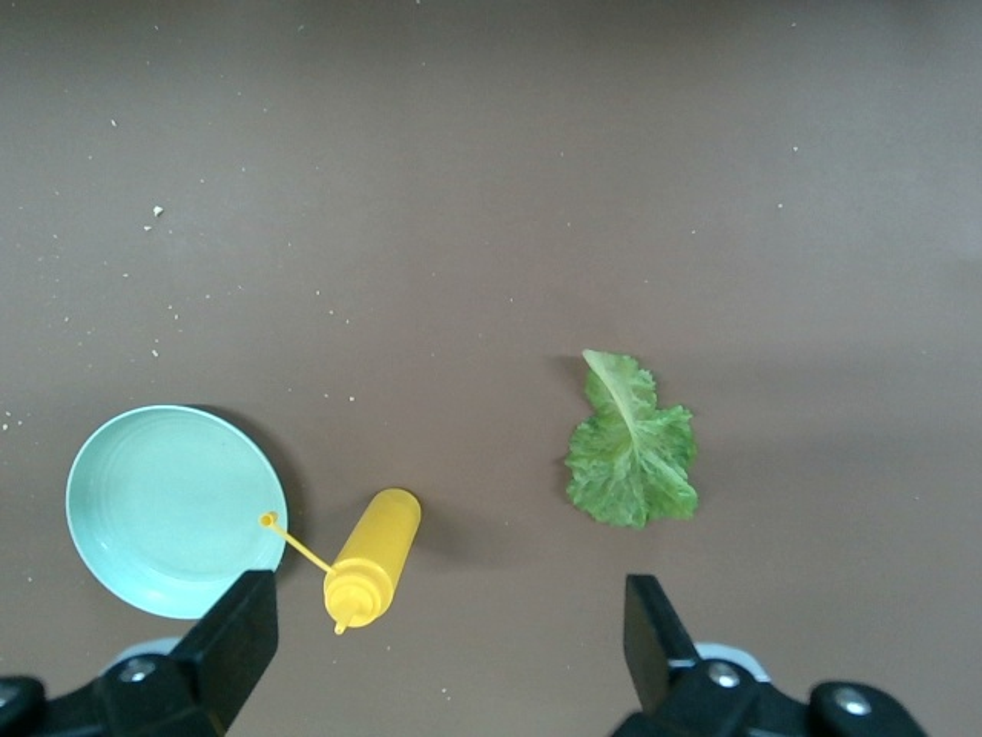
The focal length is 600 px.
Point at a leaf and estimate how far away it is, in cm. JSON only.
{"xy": [632, 452], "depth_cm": 50.2}
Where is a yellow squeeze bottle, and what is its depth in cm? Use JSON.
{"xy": [362, 576], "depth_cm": 39.0}
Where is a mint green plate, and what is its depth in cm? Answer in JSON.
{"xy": [169, 495], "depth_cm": 53.9}
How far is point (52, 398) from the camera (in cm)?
53.3
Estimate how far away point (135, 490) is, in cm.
53.8
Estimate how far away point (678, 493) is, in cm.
50.5
